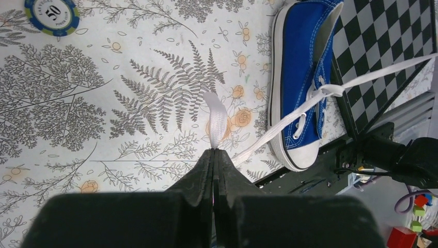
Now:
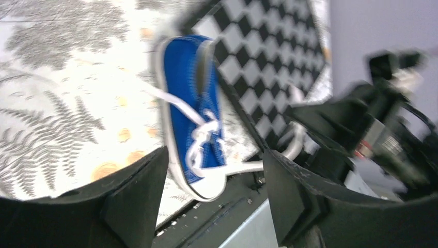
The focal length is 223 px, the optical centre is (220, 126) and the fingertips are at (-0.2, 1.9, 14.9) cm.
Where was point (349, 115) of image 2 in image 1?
out of view
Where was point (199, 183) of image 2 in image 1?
[295, 150]
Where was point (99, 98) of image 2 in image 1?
[225, 53]
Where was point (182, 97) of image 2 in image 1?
[299, 61]
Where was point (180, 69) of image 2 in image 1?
[303, 32]
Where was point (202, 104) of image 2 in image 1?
[317, 70]
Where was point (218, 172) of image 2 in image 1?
[314, 143]
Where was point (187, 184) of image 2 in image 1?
[284, 149]
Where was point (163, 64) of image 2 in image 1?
[282, 28]
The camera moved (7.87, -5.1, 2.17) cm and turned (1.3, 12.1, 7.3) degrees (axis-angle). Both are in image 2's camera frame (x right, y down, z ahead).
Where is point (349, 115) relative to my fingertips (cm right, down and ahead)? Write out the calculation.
In image 1: out of view, so can't triangulate
Estimated depth ~ 26.8 cm
Right of the camera ~ 15.8 cm
Down from the camera ~ -1.3 cm
Offset = (right, down, depth) - fingertips = (15.8, -1.3, 26.8) - (-0.2, 1.9, 14.9) = (16.0, -3.2, 11.9) cm
Is that point where the fingertips would close? no
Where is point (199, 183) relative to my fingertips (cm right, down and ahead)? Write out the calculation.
In image 1: (295, 150)
Lens distortion: small
Without the rotation = (295, 150) rotated by (-1.3, -12.1, -7.3) degrees = (248, 147)
Shift in x = 248 - 199 = 49 px
Pixels from centre = 248 - 220 = 28 px
Depth = (focal length * move right - pixels from centre * move ahead) / shift = (223 * 7.87 - 28 * 2.17) / 49 = (1755.01 - 60.76) / 49 = 1694.25 / 49 = 34.6 cm
Right of the camera = (x - centre x) * depth / focal length = (199 - 220) * 34.6 / 223 = -3.3 cm
Down from the camera = (y - centre y) * depth / focal length = (183 - 126) * 34.6 / 223 = 8.8 cm
Offset = (right, down, depth) - fingertips = (-3.3, 8.8, 34.6) - (-0.2, 1.9, 14.9) = (-3.1, 6.9, 19.7) cm
Is that point where the fingertips would close? no
